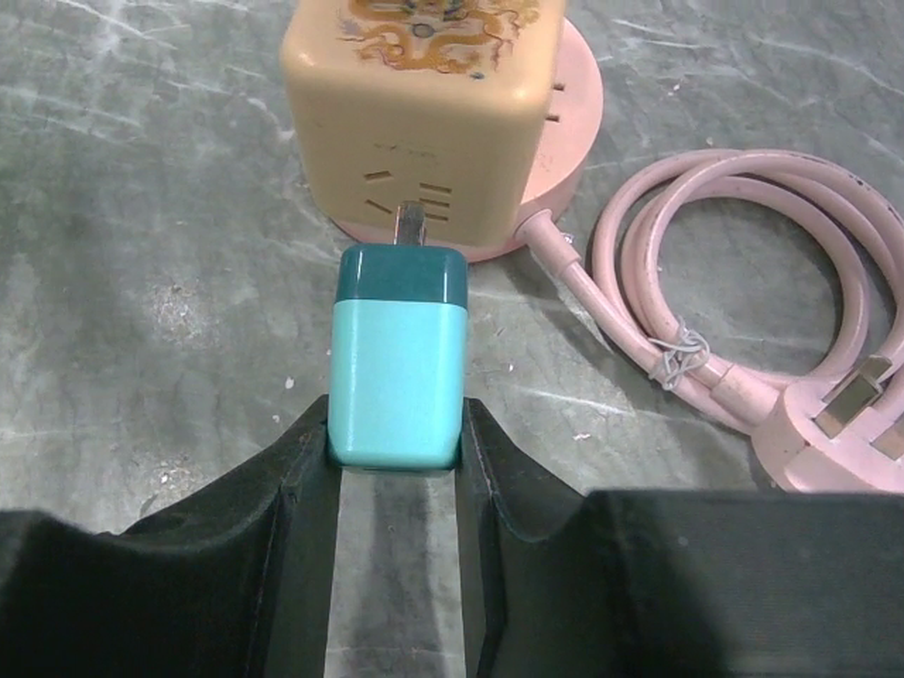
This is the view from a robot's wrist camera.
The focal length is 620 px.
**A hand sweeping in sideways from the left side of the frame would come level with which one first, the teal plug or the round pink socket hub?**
The teal plug

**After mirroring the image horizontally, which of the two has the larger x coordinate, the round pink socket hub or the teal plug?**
The teal plug

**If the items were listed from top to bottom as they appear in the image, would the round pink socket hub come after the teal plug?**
No

